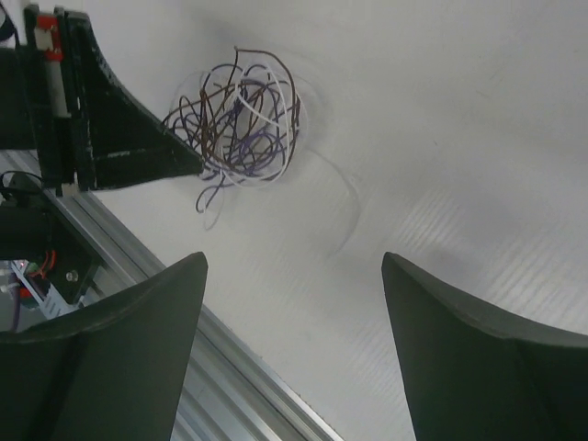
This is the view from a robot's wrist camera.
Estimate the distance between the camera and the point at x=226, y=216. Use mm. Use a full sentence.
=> Looking through the camera, the point at x=226, y=216 is about 331 mm away.
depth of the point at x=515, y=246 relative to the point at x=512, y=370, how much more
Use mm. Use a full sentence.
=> The point at x=515, y=246 is farther from the camera than the point at x=512, y=370 by 178 mm.
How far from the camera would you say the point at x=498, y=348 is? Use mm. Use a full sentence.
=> The distance from the camera to the point at x=498, y=348 is 66 mm.
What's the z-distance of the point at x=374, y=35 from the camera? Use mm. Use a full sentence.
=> From the viewpoint of this photo, the point at x=374, y=35 is 287 mm away.
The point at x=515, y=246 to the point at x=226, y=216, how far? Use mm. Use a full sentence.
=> As the crow flies, the point at x=515, y=246 to the point at x=226, y=216 is 232 mm.
